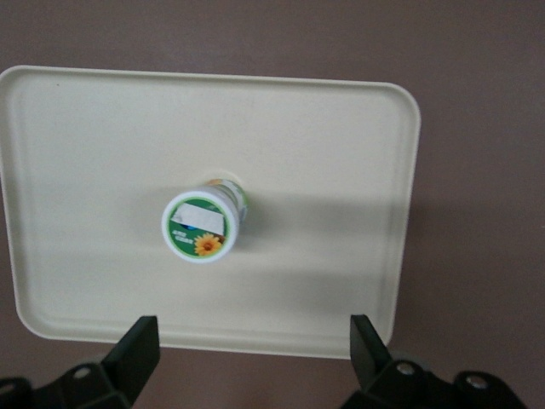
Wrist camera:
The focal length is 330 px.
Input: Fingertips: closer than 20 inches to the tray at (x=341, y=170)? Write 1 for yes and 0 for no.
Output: 1
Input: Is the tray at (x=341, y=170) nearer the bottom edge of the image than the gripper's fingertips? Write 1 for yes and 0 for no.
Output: 0
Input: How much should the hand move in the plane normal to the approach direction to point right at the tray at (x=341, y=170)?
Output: right 2.7 inches and up 2.6 inches
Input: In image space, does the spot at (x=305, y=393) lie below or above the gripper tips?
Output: below
